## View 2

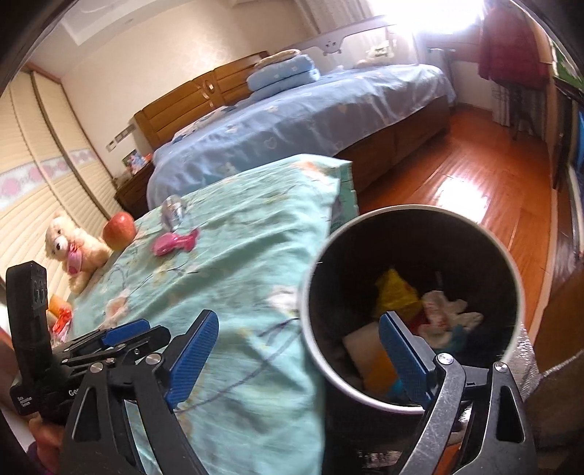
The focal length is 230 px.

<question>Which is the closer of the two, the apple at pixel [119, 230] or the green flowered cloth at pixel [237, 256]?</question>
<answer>the green flowered cloth</answer>
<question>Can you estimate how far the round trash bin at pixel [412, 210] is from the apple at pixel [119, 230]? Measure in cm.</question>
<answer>about 53.8 centimetres</answer>
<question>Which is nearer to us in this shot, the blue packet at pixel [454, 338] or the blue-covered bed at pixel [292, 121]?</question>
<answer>the blue packet</answer>
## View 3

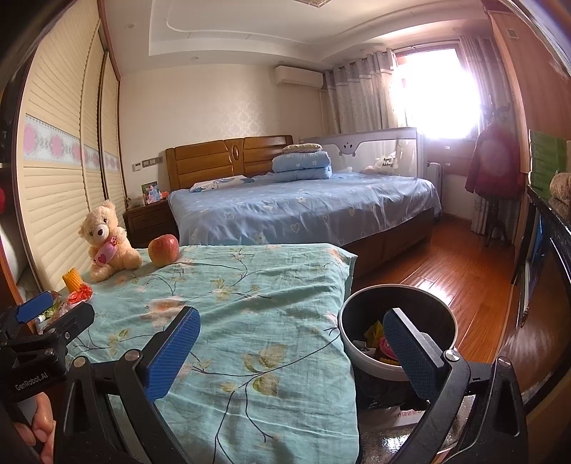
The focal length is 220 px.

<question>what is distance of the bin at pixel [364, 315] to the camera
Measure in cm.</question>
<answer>about 37.5 centimetres</answer>
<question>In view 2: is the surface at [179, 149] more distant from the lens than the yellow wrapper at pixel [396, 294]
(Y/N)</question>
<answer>Y</answer>
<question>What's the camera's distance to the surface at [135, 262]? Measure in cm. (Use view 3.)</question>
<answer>about 51.2 centimetres</answer>
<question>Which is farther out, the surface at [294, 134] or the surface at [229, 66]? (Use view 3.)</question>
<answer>the surface at [294, 134]</answer>
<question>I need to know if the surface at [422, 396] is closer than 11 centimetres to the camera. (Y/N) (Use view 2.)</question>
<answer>Y</answer>
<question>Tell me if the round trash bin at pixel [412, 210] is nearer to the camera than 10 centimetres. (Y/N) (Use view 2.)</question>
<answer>N</answer>
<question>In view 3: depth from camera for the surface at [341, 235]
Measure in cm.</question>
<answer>about 94.5 centimetres</answer>
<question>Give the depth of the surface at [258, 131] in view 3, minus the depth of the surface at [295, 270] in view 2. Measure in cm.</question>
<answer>250.2 centimetres</answer>
